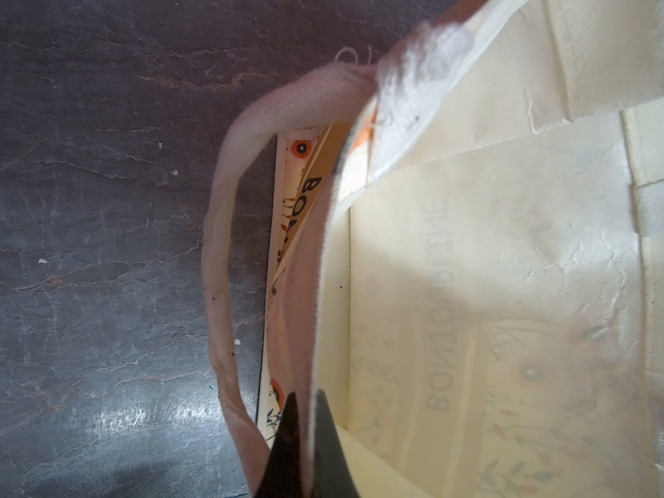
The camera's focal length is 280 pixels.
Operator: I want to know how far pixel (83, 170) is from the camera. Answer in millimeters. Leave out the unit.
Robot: 239
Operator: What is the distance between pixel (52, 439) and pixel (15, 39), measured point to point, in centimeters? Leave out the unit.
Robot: 33.0
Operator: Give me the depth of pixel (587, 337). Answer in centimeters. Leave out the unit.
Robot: 23.5
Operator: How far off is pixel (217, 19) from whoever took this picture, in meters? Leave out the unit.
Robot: 0.309
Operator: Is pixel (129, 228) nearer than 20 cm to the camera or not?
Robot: No.
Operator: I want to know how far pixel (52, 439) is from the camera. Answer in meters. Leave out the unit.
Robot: 0.218
